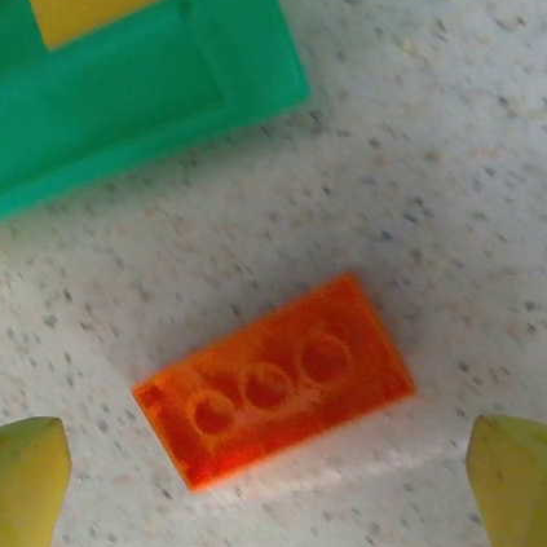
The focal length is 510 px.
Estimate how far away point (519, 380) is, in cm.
12.1
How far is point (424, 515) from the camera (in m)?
0.131
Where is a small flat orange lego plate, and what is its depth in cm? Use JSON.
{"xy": [274, 380], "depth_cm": 12.3}
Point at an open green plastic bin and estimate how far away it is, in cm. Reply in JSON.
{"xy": [78, 122], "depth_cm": 9.6}
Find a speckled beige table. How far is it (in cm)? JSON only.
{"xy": [517, 135], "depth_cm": 11.4}
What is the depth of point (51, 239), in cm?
14.4
